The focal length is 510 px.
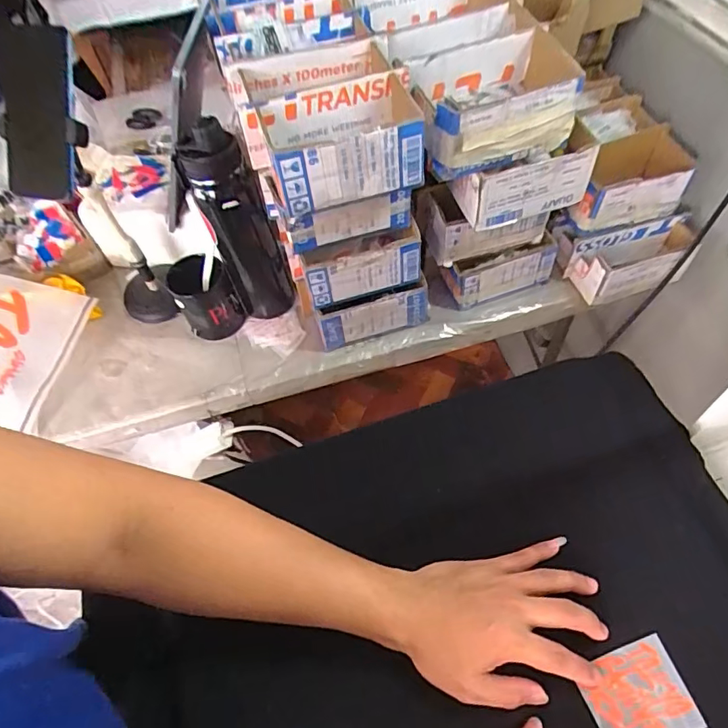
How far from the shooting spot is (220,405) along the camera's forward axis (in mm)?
733

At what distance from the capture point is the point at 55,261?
0.858m

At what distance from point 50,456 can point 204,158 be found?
16.27 inches

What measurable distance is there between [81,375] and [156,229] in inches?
9.52

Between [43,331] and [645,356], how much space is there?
966mm

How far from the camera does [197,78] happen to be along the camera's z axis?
0.789 m

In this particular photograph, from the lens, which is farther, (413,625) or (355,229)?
(355,229)

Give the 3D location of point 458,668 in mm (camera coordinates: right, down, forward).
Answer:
(68, 220, 352)

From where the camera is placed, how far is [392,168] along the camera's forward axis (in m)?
0.530

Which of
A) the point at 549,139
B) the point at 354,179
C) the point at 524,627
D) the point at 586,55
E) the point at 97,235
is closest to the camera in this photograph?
the point at 524,627

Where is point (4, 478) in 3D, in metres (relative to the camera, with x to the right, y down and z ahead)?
(-0.183, 0.059, 0.268)

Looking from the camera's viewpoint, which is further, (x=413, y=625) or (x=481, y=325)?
(x=481, y=325)

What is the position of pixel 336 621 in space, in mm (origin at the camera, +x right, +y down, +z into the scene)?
(-20, 193, 371)

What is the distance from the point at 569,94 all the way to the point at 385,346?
0.379m

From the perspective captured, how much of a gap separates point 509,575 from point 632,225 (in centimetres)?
56.3

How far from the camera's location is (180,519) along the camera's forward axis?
0.338 metres

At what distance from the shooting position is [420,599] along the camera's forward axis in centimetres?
38.0

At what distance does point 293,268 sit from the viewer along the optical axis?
0.698 m

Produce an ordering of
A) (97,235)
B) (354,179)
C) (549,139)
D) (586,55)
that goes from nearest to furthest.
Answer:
(354,179) → (549,139) → (586,55) → (97,235)

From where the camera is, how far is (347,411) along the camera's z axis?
0.807 meters

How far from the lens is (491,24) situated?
0.624m

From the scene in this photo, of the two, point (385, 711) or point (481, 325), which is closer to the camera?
point (385, 711)

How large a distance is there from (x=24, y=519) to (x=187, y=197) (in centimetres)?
58.2
